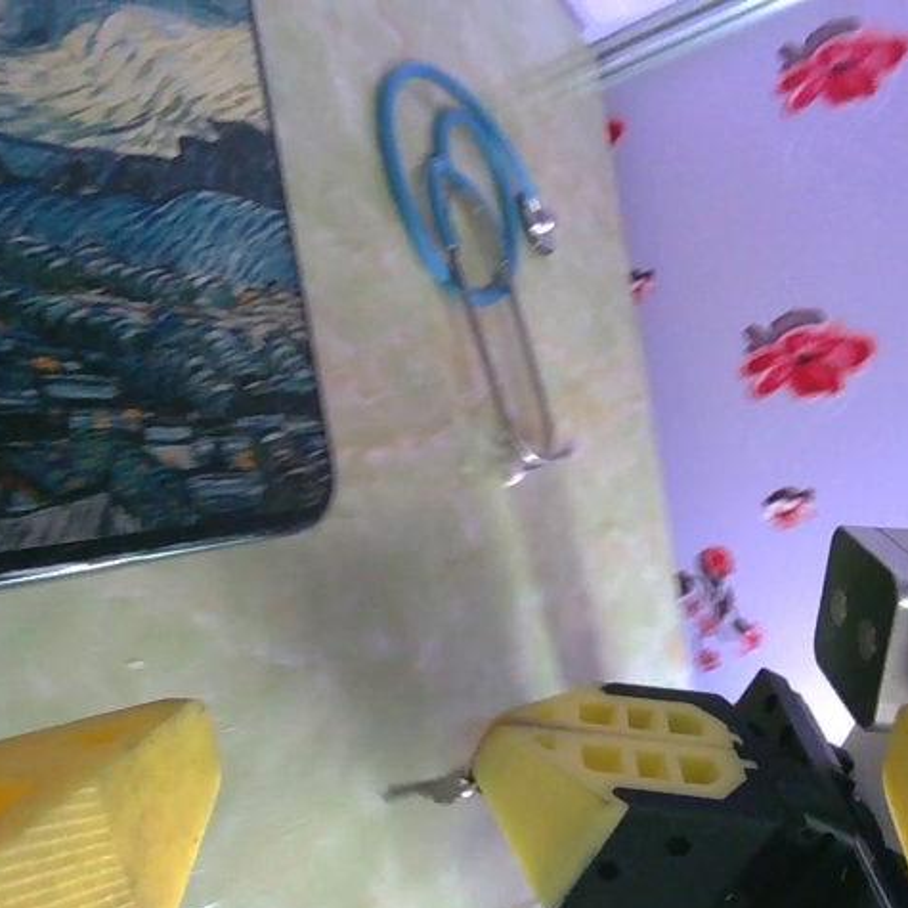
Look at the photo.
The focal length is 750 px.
(1) How much reach is still needed along the approach axis to get level with the blue stethoscope located at <517, 215>?
Solution: 0.443 m
(2) Is the gripper to the left of the blue stethoscope located at <517, 215> in the image?
Solution: no
